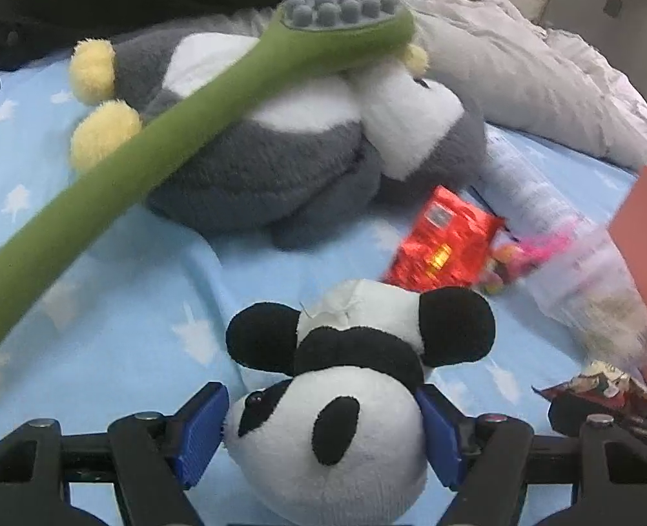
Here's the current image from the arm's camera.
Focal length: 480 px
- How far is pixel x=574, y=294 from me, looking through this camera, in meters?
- Maybe 0.317 m.
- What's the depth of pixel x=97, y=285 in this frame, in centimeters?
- Estimated at 23.7 cm.
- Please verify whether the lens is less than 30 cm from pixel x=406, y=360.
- yes
